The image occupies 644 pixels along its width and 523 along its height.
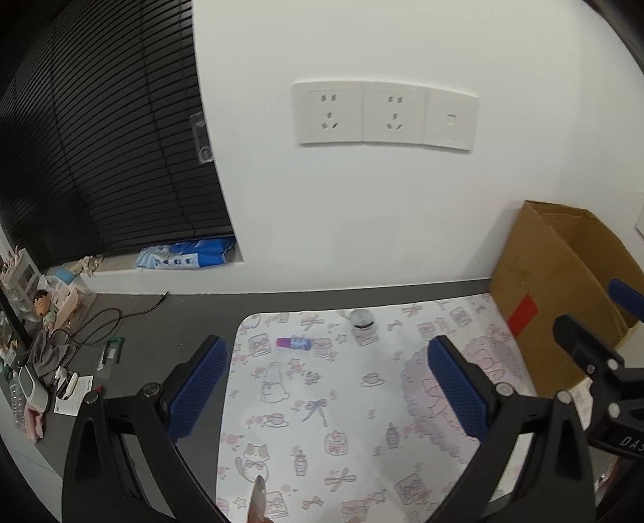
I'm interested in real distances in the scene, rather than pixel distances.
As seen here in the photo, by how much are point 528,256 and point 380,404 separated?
35.2 cm

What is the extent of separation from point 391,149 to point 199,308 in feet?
1.56

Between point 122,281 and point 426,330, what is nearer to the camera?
point 426,330

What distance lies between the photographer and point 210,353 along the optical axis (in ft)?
0.30

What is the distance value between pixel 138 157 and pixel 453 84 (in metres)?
0.53

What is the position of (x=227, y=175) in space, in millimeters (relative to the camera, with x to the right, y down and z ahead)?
(-148, -135, 327)

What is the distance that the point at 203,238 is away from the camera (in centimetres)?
44.9

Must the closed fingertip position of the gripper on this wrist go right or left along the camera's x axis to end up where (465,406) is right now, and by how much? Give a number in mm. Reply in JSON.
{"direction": "right", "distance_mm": 51}

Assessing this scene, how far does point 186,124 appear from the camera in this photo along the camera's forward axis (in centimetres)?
29.6

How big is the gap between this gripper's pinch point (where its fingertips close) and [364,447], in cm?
26.6

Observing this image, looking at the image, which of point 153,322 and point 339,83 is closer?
point 339,83

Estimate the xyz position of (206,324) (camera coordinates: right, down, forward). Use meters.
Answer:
(-0.244, 0.117, 0.445)

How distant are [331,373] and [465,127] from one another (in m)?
0.43

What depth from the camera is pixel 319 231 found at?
0.40 metres

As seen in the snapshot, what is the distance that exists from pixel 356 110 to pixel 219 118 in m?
0.18

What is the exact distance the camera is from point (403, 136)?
293 millimetres

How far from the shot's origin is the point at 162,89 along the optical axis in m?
0.25

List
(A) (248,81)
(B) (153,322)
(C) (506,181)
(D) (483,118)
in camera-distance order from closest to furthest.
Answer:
(A) (248,81)
(D) (483,118)
(C) (506,181)
(B) (153,322)

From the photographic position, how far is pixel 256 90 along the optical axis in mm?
247

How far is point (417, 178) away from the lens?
13.39 inches

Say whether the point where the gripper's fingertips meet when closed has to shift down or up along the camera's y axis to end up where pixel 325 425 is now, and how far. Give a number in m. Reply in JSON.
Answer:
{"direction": "down", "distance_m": 0.195}

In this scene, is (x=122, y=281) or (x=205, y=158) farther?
(x=122, y=281)

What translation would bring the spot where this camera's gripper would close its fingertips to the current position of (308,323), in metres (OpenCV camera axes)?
(-0.036, 0.070, 0.312)

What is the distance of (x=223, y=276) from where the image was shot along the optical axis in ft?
1.54

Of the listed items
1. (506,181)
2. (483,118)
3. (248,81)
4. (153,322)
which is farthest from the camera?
(153,322)

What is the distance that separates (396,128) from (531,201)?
28.3 cm

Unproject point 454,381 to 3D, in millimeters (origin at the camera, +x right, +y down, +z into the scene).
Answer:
(50, 46, 81)
